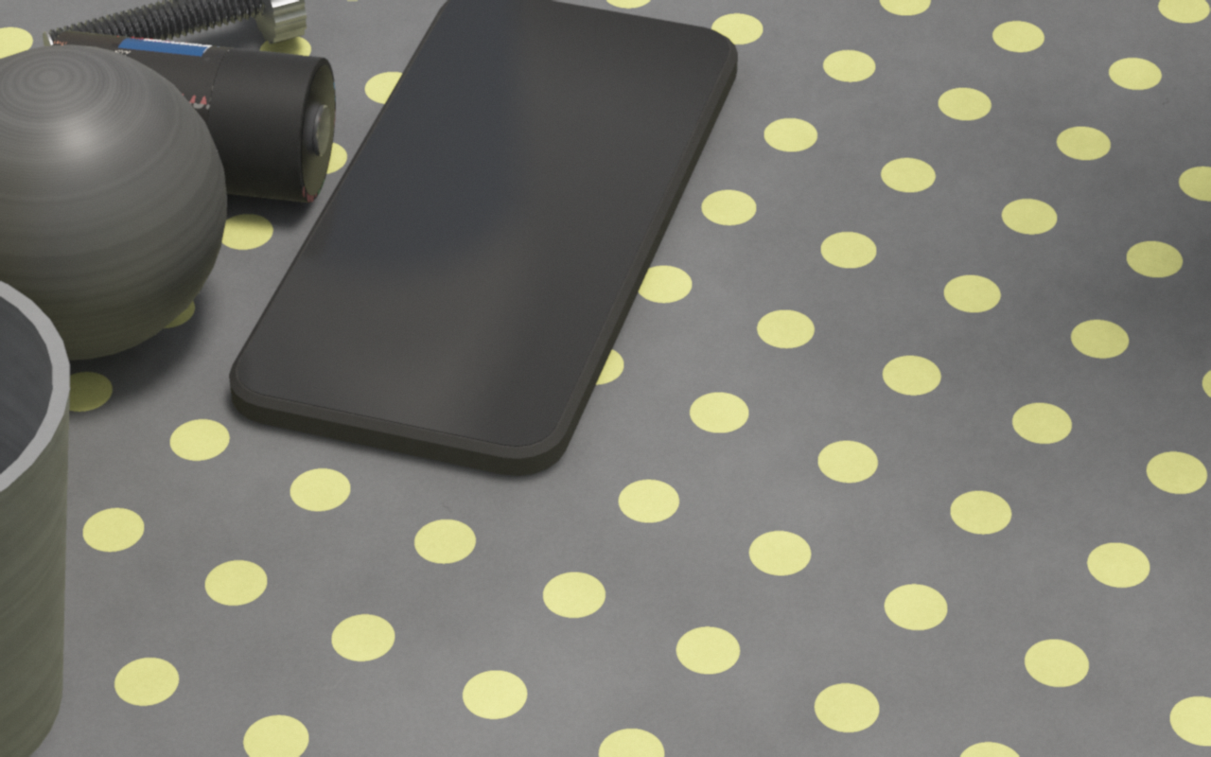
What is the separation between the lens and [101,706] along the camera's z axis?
0.616 meters

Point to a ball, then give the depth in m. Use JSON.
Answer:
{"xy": [104, 195], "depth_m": 0.645}

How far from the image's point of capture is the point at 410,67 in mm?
752

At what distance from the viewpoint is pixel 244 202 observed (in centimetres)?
72.8

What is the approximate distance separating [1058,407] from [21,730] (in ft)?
0.747

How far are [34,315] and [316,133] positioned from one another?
0.148 meters

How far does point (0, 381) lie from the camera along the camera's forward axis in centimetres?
59.5

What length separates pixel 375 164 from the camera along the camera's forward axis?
725 millimetres

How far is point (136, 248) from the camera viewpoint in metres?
0.651

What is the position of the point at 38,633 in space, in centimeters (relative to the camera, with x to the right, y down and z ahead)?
(-10.4, 4.7, 58.5)

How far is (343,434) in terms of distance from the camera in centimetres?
66.7

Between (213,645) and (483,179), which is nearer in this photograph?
(213,645)

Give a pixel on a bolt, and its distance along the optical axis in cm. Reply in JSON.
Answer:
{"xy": [196, 18], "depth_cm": 75.8}

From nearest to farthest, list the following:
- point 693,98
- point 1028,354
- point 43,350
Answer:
1. point 43,350
2. point 1028,354
3. point 693,98

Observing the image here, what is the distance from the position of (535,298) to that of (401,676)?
0.105 metres

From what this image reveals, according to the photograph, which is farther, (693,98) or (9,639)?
(693,98)

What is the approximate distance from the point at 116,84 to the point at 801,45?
0.188 meters

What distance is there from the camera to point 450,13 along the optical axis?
2.517 ft

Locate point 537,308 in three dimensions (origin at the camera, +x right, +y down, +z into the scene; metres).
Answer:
(-0.015, -0.015, 0.688)
